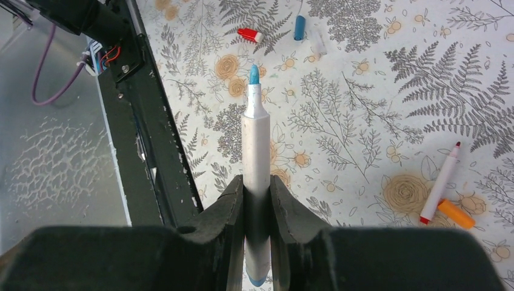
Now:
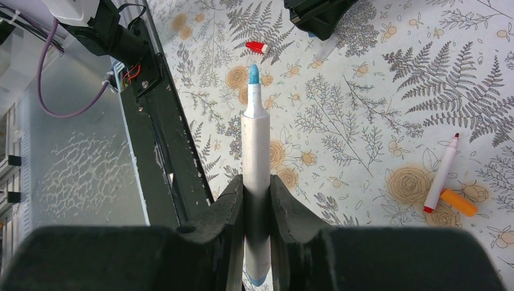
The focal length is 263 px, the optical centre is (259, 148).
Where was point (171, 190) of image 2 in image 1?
[154, 186]
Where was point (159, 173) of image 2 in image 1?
[141, 167]
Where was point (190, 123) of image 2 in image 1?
[175, 114]
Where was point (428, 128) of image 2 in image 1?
[428, 134]
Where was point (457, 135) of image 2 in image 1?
[458, 144]
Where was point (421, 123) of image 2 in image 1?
[422, 129]
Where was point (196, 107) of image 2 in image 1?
[182, 97]
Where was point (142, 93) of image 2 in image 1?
[122, 78]
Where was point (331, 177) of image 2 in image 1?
[325, 181]
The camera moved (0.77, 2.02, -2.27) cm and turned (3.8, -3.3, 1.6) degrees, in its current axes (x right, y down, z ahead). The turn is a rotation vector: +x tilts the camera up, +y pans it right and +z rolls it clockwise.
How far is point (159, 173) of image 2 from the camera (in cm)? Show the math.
Same point in image 1: (141, 167)
Lens distortion: small
Corrected for the turn = (141, 167) rotated by (-3.8, 3.3, -1.6) degrees = (159, 187)
Shift in y = 187 - 173 = 14 px
Pixels from centre = 187 - 148 = 39 px
Depth = (focal length · move down - pixels from centre · move ahead) / shift = (263 · 2.02 - 39 · (-2.27)) / 14 = (531.26 - (-88.53)) / 14 = 619.79 / 14 = 44.3 cm
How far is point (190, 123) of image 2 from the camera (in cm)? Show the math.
Same point in image 1: (175, 114)
Lens distortion: small
Corrected for the turn = (175, 114) rotated by (-3.8, 3.3, -1.6) degrees = (191, 134)
Shift in y = 134 - 123 = 11 px
Pixels from centre = 134 - 148 = -14 px
Depth = (focal length · move down - pixels from centre · move ahead) / shift = (263 · 2.02 - (-14) · (-2.27)) / 11 = (531.26 - 31.78) / 11 = 499.48 / 11 = 45.4 cm
